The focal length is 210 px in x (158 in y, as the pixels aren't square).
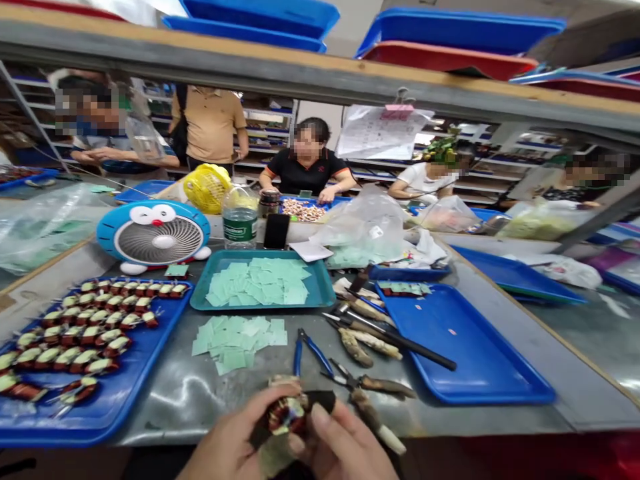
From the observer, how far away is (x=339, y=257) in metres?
0.653

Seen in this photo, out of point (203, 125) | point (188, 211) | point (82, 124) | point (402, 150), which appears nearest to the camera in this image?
point (402, 150)

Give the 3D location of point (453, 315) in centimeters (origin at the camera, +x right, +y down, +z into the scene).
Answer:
(35.0, 26.9, 62.9)

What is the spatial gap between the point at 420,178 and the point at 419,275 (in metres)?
1.130

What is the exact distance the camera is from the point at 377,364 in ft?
1.512

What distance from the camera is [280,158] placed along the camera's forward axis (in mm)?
1238

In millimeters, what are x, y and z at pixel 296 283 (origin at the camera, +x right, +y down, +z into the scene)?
(-67, 159, 575)

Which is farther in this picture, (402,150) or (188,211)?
(188,211)

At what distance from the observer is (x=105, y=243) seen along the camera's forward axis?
40.3 centimetres

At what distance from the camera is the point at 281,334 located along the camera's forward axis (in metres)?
0.453

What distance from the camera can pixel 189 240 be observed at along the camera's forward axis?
515 millimetres

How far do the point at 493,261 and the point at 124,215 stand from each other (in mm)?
1239

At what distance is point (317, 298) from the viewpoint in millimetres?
547

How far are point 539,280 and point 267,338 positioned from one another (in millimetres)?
1014

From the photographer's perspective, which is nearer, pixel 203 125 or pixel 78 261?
pixel 78 261

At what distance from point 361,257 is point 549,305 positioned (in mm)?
662

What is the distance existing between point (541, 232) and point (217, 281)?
1.230m

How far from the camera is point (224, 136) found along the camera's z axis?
4.640ft

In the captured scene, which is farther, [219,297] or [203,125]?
[203,125]

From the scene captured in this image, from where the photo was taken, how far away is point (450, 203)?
0.877 metres

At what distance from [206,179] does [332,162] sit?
810 mm

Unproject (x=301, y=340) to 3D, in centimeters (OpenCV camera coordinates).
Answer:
(-4.4, 28.4, 45.3)

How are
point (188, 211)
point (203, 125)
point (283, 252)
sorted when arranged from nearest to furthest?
point (188, 211) → point (283, 252) → point (203, 125)
